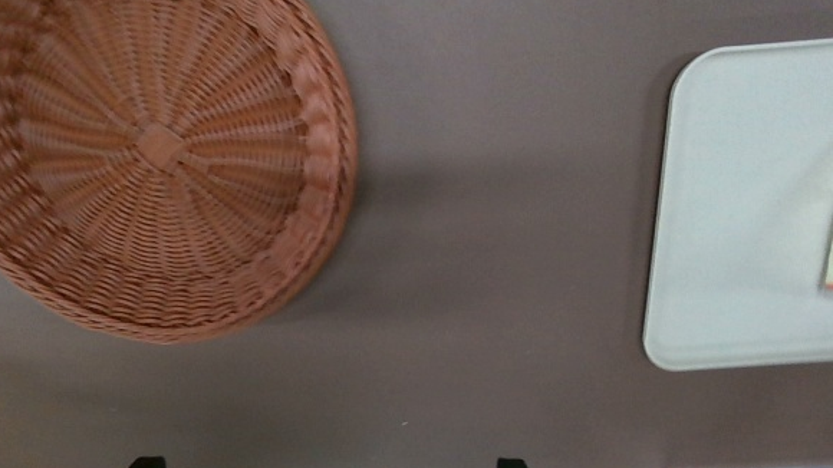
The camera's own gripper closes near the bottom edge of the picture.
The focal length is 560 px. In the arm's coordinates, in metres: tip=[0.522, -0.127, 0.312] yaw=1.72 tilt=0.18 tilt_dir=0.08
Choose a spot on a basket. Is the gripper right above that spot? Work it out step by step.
Basket: at (138, 138)
Going straight down, the gripper lands at: (364, 224)
Error right in the image ≈ -0.170 m
Error up in the image ≈ 0.070 m
Image right, in the arm's axes = (cos(yaw), sin(yaw)) = (cos(1.72), sin(1.72)) = (-0.149, 0.989)
Image up, in the arm's axes = (-sin(yaw), cos(yaw)) = (-0.989, -0.149)
Move = error right · image right + error up · image up = -0.170 · (-0.149, 0.989) + 0.070 · (-0.989, -0.149) = (-0.044, -0.179) m
New position = tip + move = (0.522, -0.127) + (-0.044, -0.179) = (0.478, -0.306) m
Distance to move = √((-0.044)² + (-0.179)²) = 0.184 m
Lined up (within 0.02 m)? 0.184 ≥ 0.02, so no
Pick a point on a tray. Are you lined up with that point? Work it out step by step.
Tray: at (733, 224)
Going straight down, the gripper lands at: (364, 224)
Error right in the image ≈ 0.302 m
Error up in the image ≈ -0.002 m
Image right, in the arm's axes = (cos(yaw), sin(yaw)) = (cos(1.72), sin(1.72)) = (-0.149, 0.989)
Image up, in the arm's axes = (-sin(yaw), cos(yaw)) = (-0.989, -0.149)
Move = error right · image right + error up · image up = 0.302 · (-0.149, 0.989) + (-0.002) · (-0.989, -0.149) = (-0.043, 0.299) m
New position = tip + move = (0.522, -0.127) + (-0.043, 0.299) = (0.479, 0.172) m
Distance to move = √((-0.043)² + 0.299²) = 0.302 m
Lined up (within 0.02 m)? 0.302 ≥ 0.02, so no
